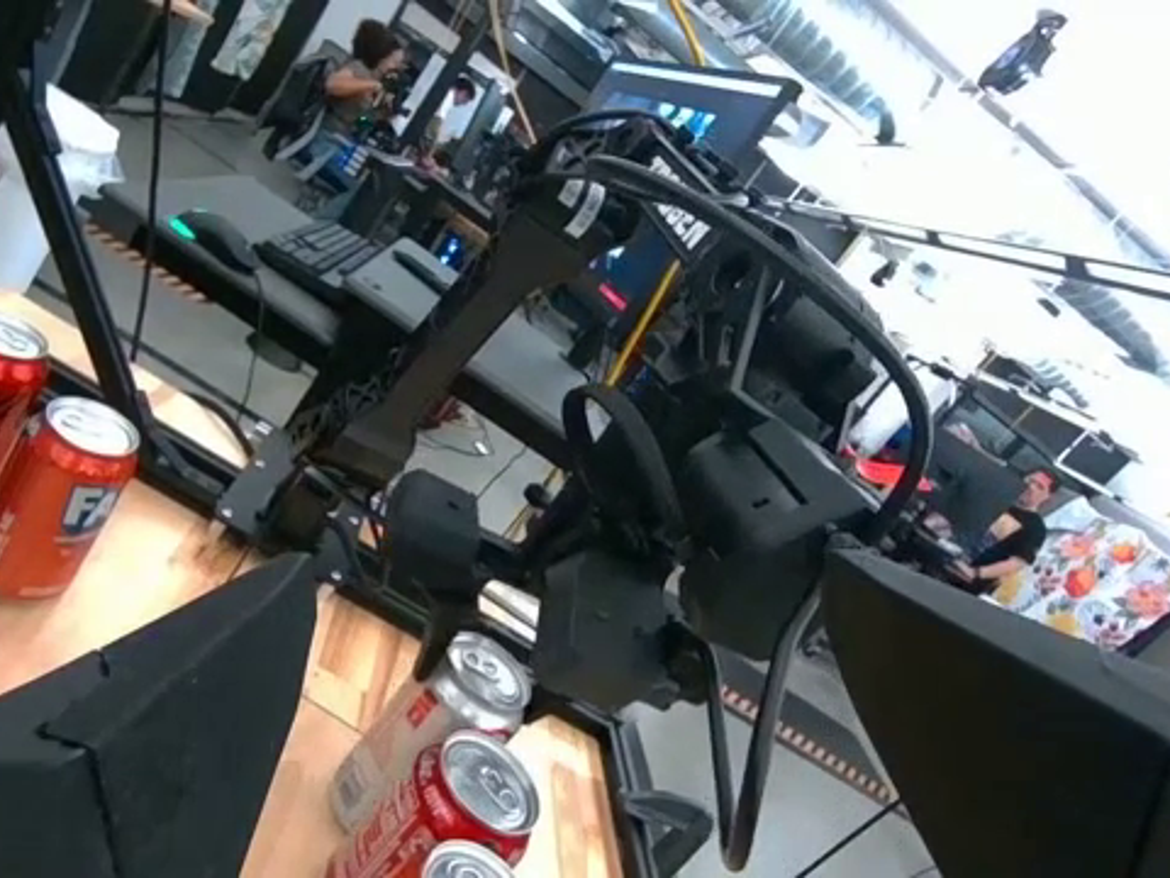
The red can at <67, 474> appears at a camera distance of 44.9 cm.
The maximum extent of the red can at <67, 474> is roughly 12.7 cm.
